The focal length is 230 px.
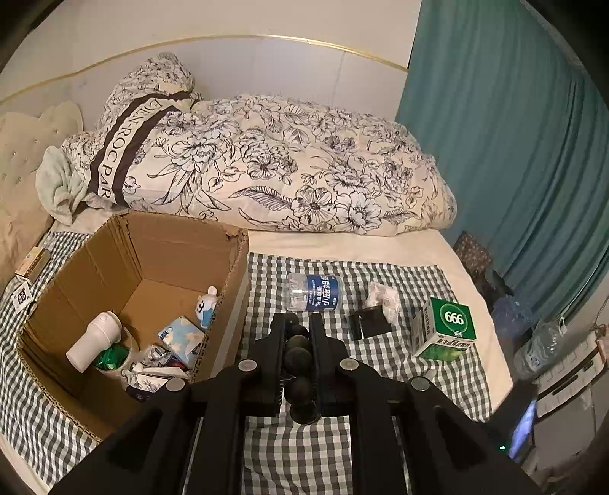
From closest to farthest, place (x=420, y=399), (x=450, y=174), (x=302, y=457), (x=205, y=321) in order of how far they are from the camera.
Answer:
1. (x=420, y=399)
2. (x=302, y=457)
3. (x=205, y=321)
4. (x=450, y=174)

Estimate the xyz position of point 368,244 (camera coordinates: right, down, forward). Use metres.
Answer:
(0.182, -0.042, 0.566)

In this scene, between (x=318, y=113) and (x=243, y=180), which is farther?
(x=318, y=113)

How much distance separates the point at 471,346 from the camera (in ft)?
1.130

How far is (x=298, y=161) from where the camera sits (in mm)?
528

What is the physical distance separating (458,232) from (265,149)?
1.716 m

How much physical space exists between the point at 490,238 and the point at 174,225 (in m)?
2.223

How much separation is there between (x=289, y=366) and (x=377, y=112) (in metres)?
1.268

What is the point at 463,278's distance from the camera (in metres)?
0.513

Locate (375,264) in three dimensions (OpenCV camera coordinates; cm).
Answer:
(17.4, 0.6, 49.0)

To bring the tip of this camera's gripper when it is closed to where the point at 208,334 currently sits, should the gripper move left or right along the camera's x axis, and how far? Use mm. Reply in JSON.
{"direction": "left", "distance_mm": 70}

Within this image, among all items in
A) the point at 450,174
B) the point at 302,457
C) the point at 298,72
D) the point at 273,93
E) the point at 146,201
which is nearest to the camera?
the point at 302,457

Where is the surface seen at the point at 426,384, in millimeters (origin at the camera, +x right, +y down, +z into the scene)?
(45, 42, 63)

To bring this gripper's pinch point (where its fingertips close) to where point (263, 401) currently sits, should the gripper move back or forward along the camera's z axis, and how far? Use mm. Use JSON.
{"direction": "back", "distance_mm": 65}

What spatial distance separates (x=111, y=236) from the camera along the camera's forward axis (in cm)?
27.5

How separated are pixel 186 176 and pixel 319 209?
0.303m

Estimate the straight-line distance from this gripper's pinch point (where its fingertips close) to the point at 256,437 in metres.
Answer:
0.206

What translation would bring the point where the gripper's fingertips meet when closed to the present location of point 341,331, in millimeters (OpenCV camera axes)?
(78, 82, 246)

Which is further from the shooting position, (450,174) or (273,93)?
(450,174)

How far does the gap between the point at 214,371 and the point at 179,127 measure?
1.775 ft

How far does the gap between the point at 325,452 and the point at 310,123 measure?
2.541 ft

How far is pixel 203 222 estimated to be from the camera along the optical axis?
28.7 centimetres

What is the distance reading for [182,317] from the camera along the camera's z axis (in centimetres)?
31.6

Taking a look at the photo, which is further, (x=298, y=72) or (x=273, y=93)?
(x=273, y=93)

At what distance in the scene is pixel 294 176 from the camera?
510mm

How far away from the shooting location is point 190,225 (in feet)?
0.960

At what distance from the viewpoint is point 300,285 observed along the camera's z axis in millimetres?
369
